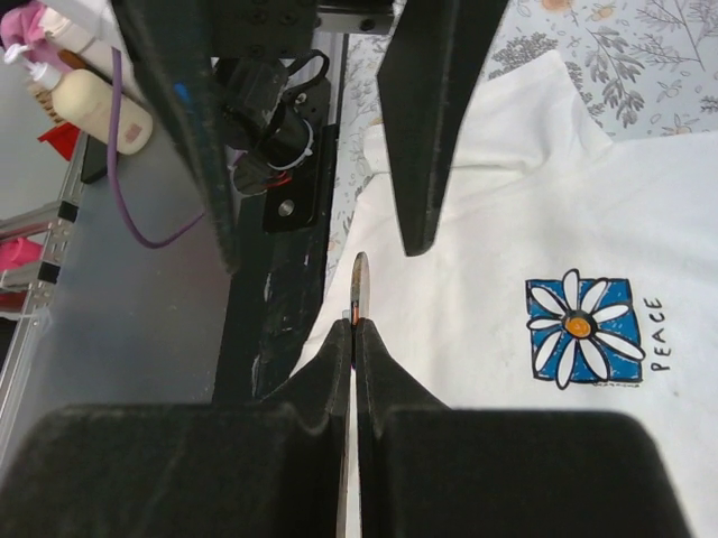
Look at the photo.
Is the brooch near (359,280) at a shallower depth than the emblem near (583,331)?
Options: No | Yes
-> Yes
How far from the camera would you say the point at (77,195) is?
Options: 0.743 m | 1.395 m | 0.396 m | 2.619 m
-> 0.743 m
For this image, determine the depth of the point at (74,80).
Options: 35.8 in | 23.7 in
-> 23.7 in
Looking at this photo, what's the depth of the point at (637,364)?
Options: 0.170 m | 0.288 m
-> 0.288 m
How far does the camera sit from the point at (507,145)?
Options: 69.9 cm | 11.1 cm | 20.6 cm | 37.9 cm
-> 37.9 cm
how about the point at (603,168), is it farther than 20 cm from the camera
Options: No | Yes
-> Yes
